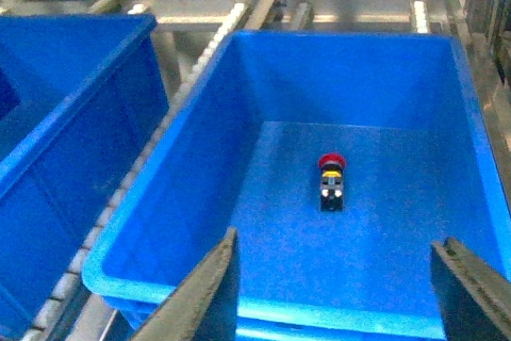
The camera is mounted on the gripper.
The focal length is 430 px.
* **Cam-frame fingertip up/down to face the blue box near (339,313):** Down
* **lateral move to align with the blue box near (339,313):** Right 1.7 centimeters
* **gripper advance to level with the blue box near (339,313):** 11.3 centimeters
